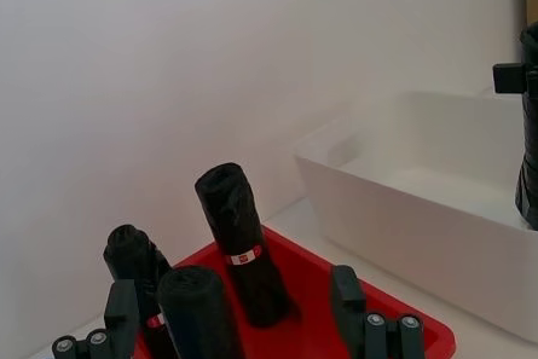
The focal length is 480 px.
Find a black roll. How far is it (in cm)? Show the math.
Pixel: (201, 328)
Edges: (172, 339), (234, 319)
Span in pixels = √((234 - 172)² + (339 - 319)²) = 65 px
Physical span ≈ 3.9 cm
Distance from the camera = focal length × physical span / span in pixels = 480 × 3.9 / 65 = 28.8 cm
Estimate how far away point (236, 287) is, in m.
0.430
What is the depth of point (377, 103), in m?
0.598
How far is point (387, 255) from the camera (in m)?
0.454
